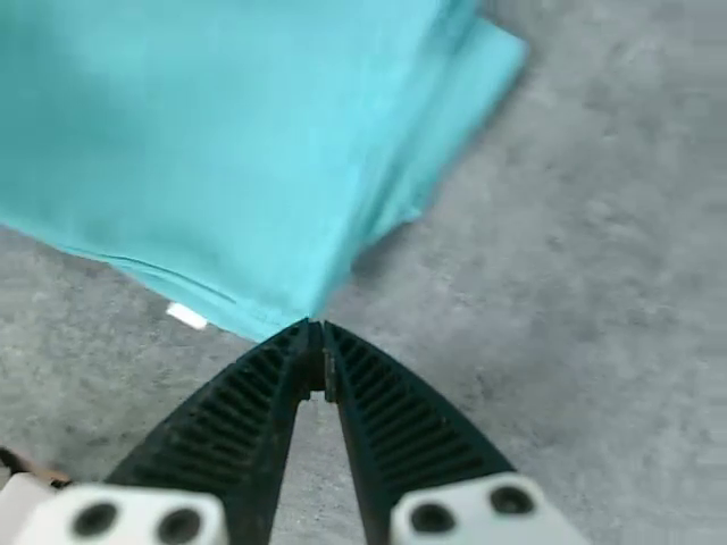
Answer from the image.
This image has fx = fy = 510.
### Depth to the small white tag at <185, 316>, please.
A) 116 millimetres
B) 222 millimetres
B

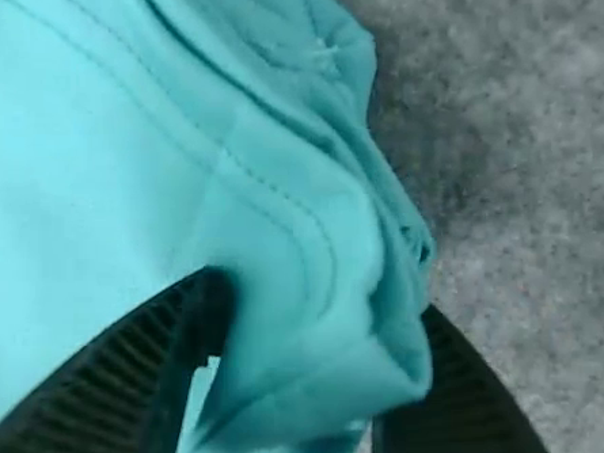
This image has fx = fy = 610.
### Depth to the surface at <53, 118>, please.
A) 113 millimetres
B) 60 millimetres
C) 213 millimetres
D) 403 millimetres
A

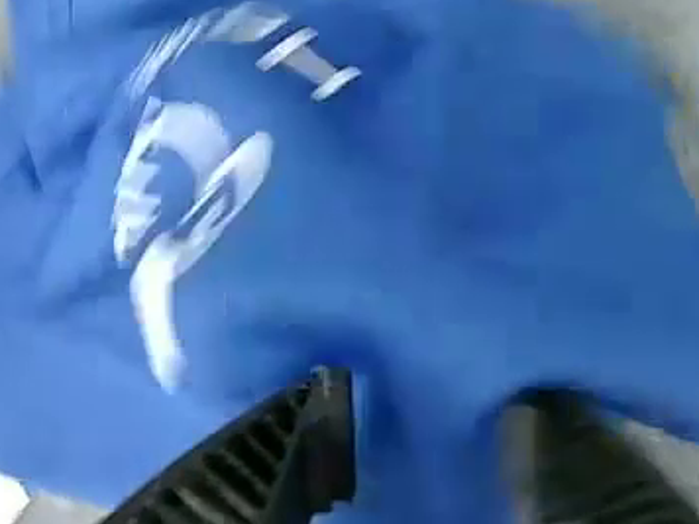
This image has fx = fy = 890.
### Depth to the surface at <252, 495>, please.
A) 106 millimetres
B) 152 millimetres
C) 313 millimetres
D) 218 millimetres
A

